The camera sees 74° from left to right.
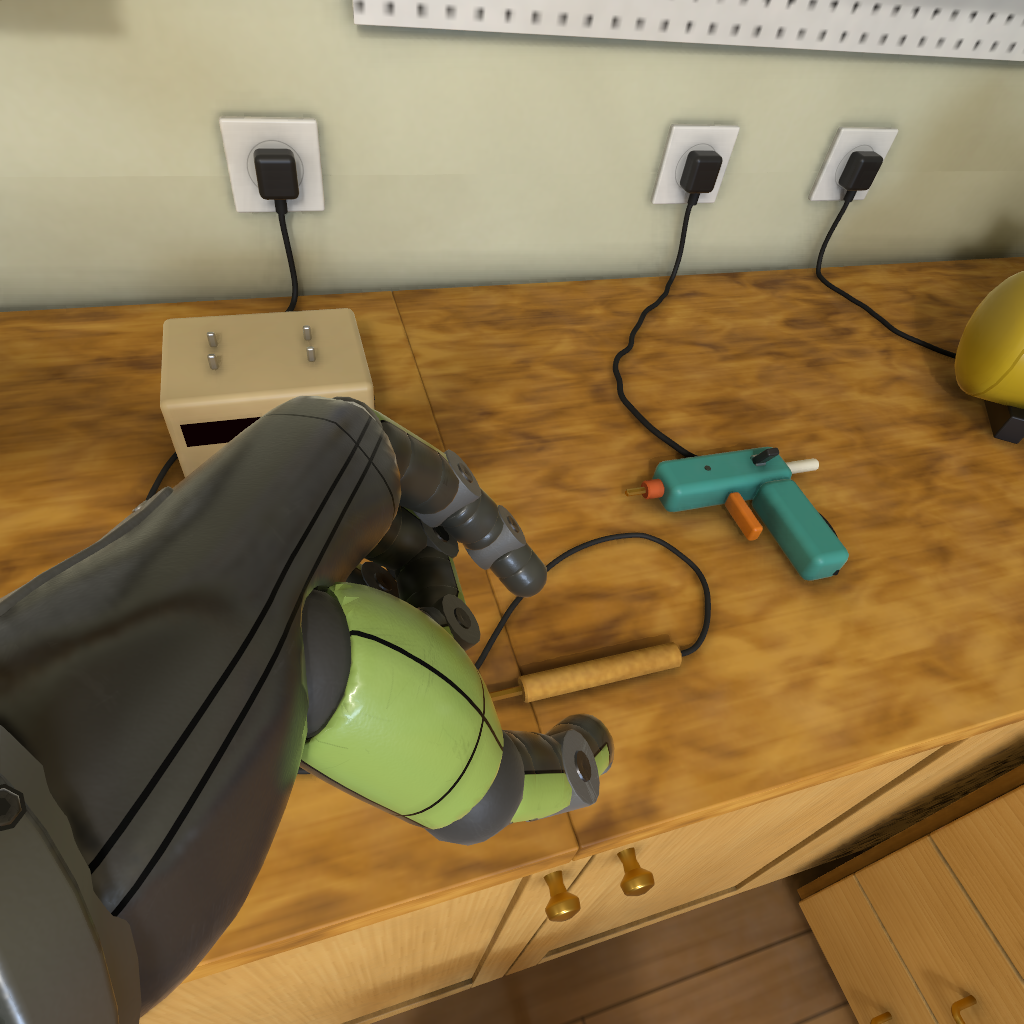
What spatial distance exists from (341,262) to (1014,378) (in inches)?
27.10

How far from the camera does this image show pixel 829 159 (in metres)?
0.799

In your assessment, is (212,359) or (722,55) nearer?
(212,359)

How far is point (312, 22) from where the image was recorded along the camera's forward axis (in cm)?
56.4

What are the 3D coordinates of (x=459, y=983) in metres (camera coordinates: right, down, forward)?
(-0.074, 0.663, 0.946)

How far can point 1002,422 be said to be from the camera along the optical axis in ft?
2.277

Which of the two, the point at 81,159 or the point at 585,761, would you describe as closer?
the point at 585,761

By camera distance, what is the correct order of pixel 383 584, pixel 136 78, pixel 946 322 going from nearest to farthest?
1. pixel 383 584
2. pixel 136 78
3. pixel 946 322

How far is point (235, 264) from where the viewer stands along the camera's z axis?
27.36 inches

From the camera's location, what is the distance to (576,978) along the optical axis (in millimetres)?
1088

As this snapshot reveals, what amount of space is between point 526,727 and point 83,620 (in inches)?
15.23

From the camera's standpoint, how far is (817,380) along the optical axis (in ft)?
2.412

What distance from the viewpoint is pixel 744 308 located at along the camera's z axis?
2.688 feet

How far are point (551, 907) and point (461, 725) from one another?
47.5 centimetres

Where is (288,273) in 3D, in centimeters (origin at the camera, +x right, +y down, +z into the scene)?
(-23.9, -25.5, 71.9)

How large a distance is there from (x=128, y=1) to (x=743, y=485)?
0.620 meters

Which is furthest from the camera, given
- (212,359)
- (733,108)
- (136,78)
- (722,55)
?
(733,108)

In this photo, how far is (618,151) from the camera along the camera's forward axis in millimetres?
725

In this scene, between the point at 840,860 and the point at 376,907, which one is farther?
the point at 840,860

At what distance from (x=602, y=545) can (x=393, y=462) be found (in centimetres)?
42.2

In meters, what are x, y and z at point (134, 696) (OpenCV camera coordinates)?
(-0.039, 0.019, 0.070)

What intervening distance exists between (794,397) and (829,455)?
0.287 ft

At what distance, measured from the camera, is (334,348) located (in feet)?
1.752
